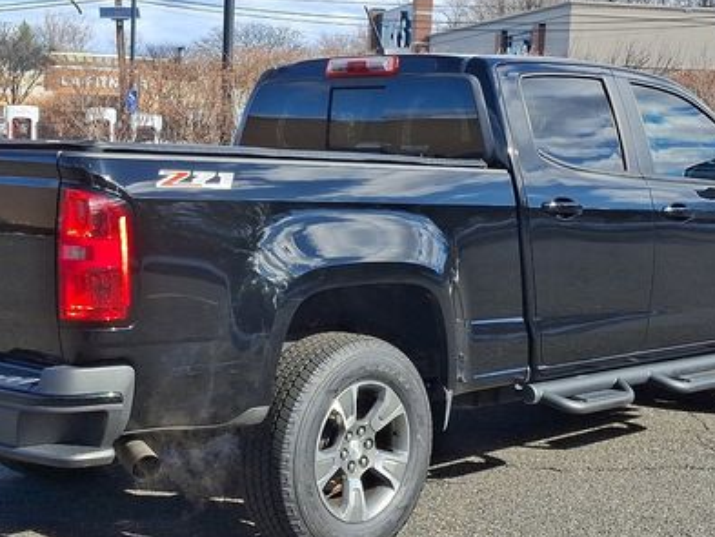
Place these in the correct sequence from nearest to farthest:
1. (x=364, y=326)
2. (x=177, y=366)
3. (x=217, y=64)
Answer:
(x=177, y=366), (x=364, y=326), (x=217, y=64)

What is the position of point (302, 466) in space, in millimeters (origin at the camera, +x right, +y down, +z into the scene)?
(-196, 710, 4212)

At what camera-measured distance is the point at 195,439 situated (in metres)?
4.24

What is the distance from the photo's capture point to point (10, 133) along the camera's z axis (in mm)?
20453

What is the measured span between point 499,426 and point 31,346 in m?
3.43

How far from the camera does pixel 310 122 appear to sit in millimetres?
5922

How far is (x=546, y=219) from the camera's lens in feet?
16.8

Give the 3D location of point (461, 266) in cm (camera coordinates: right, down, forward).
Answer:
(42, -1, 474)

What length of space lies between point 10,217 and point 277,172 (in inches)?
36.3

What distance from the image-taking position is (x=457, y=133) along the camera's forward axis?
5235 millimetres

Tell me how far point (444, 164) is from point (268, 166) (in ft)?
3.15

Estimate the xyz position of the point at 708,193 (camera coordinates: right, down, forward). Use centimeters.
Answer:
(182, -39, 608)

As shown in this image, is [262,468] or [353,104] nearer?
[262,468]

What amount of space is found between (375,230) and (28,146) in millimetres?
1303

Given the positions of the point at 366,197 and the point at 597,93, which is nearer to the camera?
the point at 366,197

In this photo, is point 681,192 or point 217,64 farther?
point 217,64

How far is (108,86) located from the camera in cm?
2140

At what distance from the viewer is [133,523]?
16.0 feet

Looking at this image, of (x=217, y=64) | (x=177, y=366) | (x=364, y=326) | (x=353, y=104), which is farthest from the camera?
(x=217, y=64)

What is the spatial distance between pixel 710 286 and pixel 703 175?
23.0 inches

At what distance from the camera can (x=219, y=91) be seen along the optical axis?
18.3m

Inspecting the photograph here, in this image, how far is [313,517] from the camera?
4248 millimetres

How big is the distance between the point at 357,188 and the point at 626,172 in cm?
185
